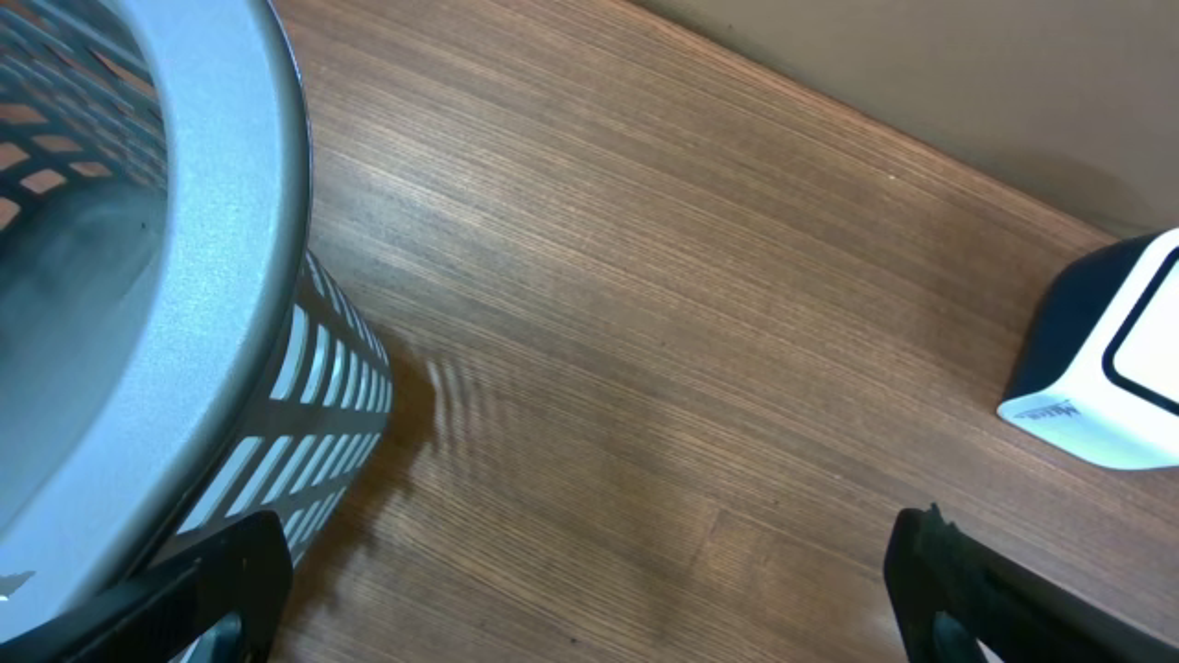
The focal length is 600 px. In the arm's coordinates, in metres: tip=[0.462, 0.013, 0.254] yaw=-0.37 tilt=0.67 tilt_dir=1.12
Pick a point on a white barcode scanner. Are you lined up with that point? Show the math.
White barcode scanner: pixel (1091, 398)
Where the gripper would land if it went straight down: (558, 482)
Gap right in the picture ≈ 0.287 m
Gap up in the picture ≈ 0.047 m
Picture right, in the arm's axes = (cos(yaw), sin(yaw)) = (cos(-0.37), sin(-0.37)) = (0.932, -0.362)
Picture up, in the arm's axes = (-sin(yaw), cos(yaw)) = (0.362, 0.932)
Move = gap right · picture right + gap up · picture up = 0.287 · (0.932, -0.362) + 0.047 · (0.362, 0.932) = (0.284, -0.060) m
Target = tip + move = (0.462, 0.013) + (0.284, -0.060) = (0.746, -0.047) m
Length of the move = √(0.284² + (-0.060)²) = 0.290 m
Lined up (within 0.02 m)? 0.290 ≥ 0.02, so no
